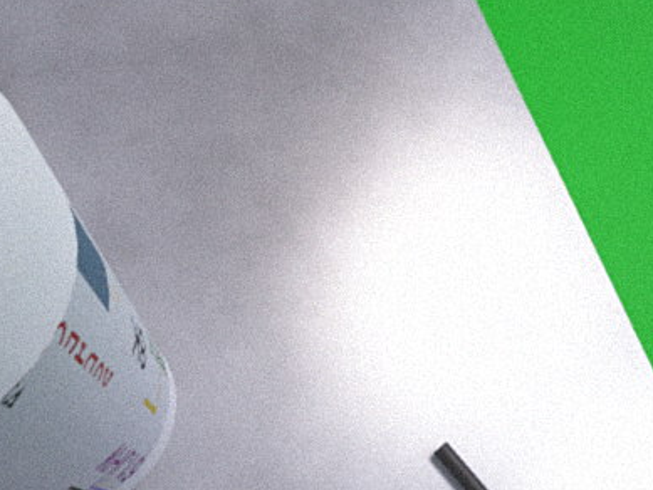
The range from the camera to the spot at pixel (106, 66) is 29.2 cm.
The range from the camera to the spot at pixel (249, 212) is 26.4 cm.
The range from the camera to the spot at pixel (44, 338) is 11.1 cm.
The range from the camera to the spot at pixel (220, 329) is 24.1 cm.
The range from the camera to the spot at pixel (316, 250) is 25.9 cm.
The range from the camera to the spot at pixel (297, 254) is 25.7 cm.
